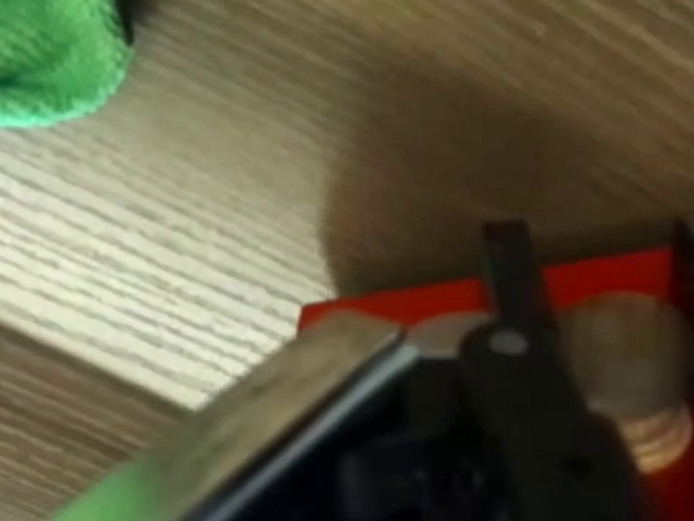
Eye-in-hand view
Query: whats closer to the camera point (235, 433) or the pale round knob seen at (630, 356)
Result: Point (235, 433) is nearer.
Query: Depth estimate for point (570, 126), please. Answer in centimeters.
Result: About 20.0 centimeters.
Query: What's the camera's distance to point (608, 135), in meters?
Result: 0.200 meters from the camera.
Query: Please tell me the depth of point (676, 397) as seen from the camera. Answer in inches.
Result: Close to 6.1 inches.
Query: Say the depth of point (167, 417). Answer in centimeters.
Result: It's 25.5 centimeters away.
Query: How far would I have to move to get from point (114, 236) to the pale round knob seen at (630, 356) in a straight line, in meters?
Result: Looks like 0.113 meters.
